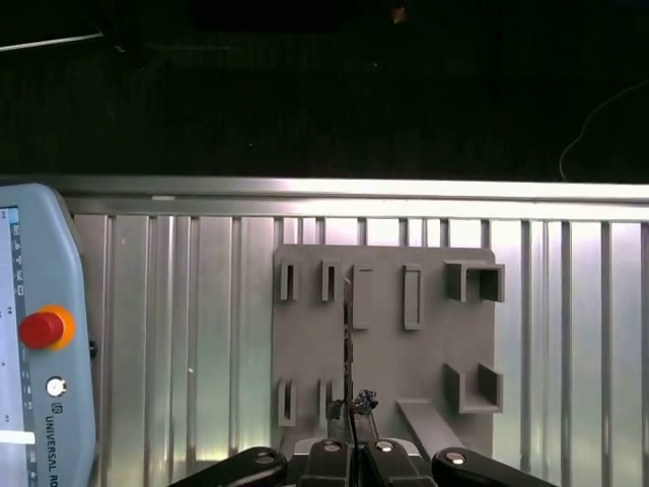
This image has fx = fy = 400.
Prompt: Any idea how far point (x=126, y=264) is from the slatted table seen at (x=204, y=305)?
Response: Approximately 3.3 inches

